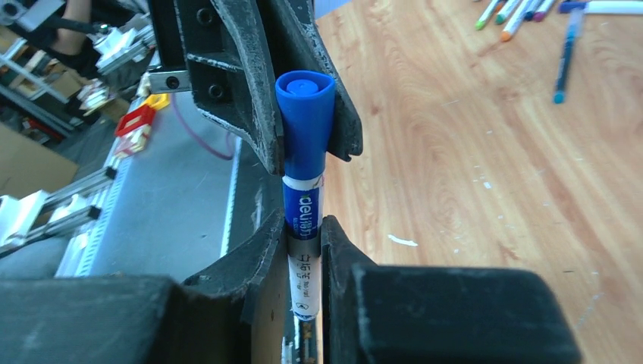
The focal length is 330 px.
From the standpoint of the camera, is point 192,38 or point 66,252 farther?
point 66,252

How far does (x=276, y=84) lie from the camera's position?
0.091 m

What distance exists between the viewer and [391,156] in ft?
1.382

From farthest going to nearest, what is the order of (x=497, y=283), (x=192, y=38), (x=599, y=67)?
(x=599, y=67), (x=192, y=38), (x=497, y=283)

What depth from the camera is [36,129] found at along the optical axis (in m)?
3.930

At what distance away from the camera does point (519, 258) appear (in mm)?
293

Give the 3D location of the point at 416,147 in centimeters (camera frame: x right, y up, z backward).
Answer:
(12.4, 4.1, -40.9)

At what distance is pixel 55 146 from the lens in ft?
12.958

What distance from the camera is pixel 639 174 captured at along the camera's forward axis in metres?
0.282

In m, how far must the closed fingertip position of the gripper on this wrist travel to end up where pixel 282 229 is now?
0.030

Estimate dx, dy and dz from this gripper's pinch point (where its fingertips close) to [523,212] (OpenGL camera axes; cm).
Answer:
(20.3, -1.3, -16.1)

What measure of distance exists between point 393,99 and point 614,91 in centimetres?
24.2

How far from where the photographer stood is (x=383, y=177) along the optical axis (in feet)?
1.346

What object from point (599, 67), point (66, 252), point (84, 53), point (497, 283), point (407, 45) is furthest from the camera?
point (84, 53)

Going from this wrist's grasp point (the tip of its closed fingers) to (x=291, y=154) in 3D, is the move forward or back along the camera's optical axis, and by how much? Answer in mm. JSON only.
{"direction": "back", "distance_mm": 48}

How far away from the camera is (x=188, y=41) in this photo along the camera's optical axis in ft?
0.433

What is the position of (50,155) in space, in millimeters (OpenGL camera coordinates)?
(-2551, 239, -3064)

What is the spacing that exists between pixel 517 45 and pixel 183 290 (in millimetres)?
499

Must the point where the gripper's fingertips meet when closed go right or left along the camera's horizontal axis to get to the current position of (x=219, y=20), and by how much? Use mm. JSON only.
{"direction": "left", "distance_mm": 35}

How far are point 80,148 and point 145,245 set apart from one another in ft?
12.260

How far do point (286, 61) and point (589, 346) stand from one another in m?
0.301

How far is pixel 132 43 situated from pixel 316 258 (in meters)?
1.459

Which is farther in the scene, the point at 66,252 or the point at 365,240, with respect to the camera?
the point at 66,252

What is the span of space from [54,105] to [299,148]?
4.855 meters

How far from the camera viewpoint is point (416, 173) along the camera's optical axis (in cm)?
38.9

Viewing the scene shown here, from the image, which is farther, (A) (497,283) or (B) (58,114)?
(B) (58,114)

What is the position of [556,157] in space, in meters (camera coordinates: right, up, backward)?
(0.238, 0.023, -0.322)
